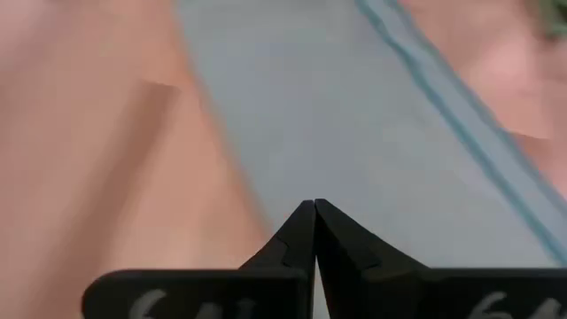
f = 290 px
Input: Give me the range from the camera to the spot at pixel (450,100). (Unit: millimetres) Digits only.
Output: 249
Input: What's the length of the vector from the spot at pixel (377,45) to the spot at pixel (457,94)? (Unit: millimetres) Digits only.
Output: 83
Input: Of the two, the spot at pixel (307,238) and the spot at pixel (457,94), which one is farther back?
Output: spot at pixel (457,94)
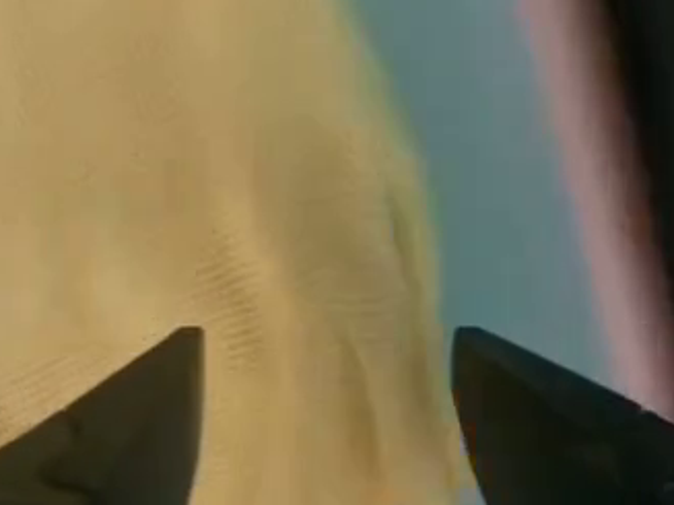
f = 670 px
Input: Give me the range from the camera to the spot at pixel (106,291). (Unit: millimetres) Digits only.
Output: 136
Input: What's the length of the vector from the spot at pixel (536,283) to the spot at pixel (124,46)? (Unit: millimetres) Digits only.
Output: 109
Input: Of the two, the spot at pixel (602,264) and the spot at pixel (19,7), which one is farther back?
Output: spot at pixel (602,264)
